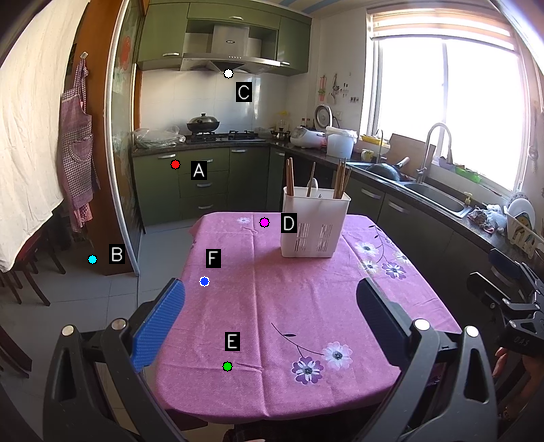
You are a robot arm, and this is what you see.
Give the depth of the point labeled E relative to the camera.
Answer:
24.9 centimetres
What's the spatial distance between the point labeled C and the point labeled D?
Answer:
210.0 centimetres
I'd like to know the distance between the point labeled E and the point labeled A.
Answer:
170.2 centimetres
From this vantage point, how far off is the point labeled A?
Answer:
160.6 centimetres
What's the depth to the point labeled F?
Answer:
40.3 centimetres
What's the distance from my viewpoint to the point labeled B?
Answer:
131.4 centimetres
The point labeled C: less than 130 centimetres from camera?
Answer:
No
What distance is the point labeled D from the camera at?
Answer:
64.3 centimetres
